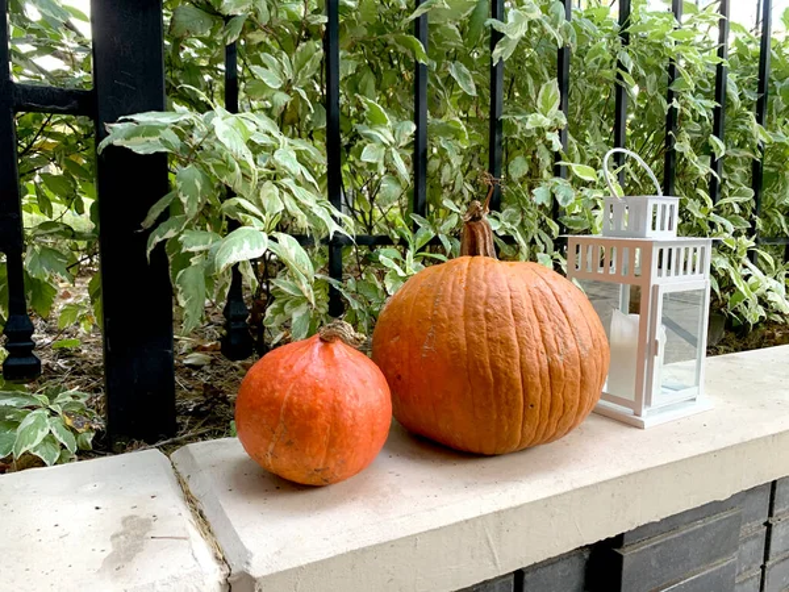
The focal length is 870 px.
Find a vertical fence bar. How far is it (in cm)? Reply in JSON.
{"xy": [236, 290], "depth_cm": 95.6}
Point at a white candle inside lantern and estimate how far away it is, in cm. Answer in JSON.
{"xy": [629, 355], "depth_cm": 91.5}
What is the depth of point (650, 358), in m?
0.886
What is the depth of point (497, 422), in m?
0.788
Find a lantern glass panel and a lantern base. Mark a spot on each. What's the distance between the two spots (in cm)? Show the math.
Lantern glass panel: pixel (618, 332), depth ≈ 92.6 cm
Lantern base: pixel (652, 413), depth ≈ 92.1 cm
Offset across the image ≈ 9.3 cm
Depth offset = 92.6 − 92.1 = 0.5 cm
Distance = √(offset across the image² + depth offset²) = √(9.3² + 0.5²) = 9.3 cm
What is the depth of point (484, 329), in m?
0.787
